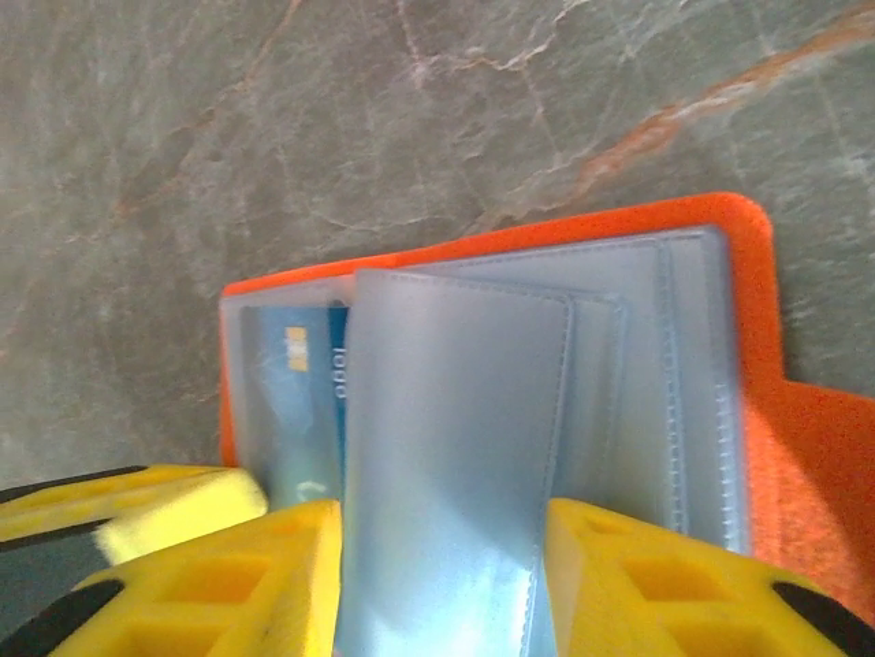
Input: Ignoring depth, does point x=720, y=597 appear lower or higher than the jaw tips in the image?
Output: lower
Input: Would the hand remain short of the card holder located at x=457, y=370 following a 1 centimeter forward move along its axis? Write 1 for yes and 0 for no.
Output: 1
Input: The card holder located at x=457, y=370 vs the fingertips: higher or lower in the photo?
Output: higher
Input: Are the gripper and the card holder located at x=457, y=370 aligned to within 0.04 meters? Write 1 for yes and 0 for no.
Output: 1
